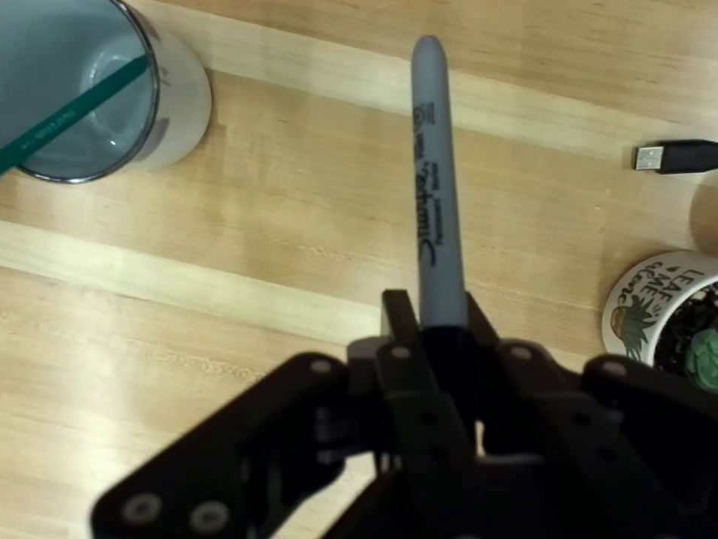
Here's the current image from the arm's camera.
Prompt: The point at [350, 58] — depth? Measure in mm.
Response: 285 millimeters

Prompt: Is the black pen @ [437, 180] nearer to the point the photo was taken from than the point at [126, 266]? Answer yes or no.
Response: yes

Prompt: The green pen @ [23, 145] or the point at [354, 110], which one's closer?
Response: the green pen @ [23, 145]

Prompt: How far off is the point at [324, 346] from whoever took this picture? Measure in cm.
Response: 32.1 centimeters

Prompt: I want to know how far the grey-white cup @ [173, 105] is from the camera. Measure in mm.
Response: 216 millimeters

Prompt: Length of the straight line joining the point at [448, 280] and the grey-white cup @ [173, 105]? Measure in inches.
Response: 5.4 inches

